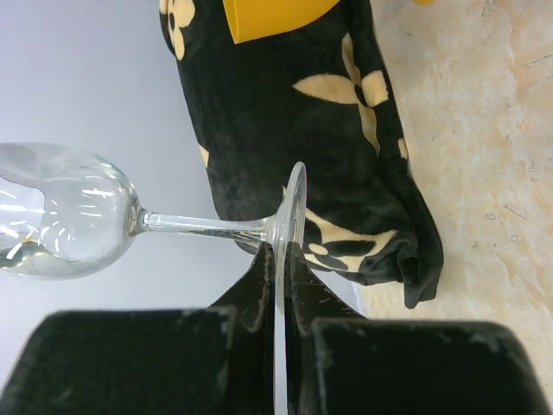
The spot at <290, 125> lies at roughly 36.7 centimeters from the camera.
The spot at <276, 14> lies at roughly 23.7 centimeters from the camera.
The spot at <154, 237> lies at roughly 63.1 centimeters from the camera.
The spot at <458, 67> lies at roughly 26.7 centimeters from the camera.
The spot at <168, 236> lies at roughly 63.6 centimeters from the camera.
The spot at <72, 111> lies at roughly 60.9 centimeters from the camera.
